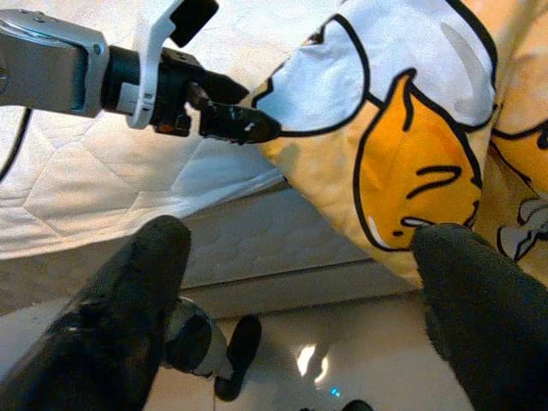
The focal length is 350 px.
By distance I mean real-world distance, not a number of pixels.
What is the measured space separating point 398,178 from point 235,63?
0.202m

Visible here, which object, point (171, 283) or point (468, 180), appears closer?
point (171, 283)

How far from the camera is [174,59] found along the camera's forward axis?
241 millimetres

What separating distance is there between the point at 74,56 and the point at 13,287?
1.644 feet

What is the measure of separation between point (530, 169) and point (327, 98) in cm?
17.0

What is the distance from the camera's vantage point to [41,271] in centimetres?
49.9

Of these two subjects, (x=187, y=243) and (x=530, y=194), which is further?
(x=530, y=194)

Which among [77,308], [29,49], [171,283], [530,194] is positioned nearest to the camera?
[77,308]

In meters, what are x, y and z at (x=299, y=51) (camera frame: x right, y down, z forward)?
(0.022, -0.132, 0.305)

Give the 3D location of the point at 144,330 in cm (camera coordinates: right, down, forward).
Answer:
(-2.6, 2.6, 6.8)

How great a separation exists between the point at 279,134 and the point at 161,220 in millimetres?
227

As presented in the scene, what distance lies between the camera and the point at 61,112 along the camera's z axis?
0.225m

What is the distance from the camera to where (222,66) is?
1.192 feet

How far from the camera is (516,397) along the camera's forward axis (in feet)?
0.207

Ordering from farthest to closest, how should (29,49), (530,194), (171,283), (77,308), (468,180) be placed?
(530,194)
(468,180)
(29,49)
(171,283)
(77,308)

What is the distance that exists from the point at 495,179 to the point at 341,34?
19.4cm

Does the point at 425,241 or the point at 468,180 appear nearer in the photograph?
the point at 425,241

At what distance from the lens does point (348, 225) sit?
0.334 m

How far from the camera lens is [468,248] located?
0.079 metres

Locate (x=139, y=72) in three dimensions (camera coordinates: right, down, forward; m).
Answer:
(-0.091, -0.087, 0.233)

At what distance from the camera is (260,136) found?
0.277 meters

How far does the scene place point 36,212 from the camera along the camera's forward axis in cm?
40.5

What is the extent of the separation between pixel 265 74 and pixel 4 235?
372 millimetres
